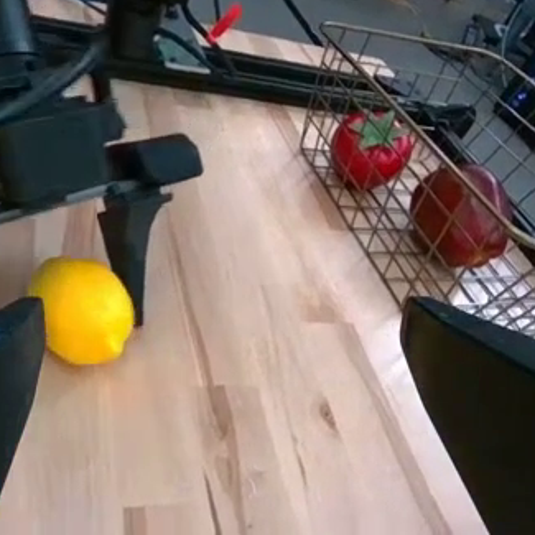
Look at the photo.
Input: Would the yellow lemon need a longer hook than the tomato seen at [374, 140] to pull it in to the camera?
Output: no
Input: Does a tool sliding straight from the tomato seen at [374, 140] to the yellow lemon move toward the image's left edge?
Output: yes
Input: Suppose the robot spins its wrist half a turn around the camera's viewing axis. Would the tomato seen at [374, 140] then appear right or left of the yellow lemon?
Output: left
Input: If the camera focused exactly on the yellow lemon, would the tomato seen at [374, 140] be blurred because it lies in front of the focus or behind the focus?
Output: behind the focus
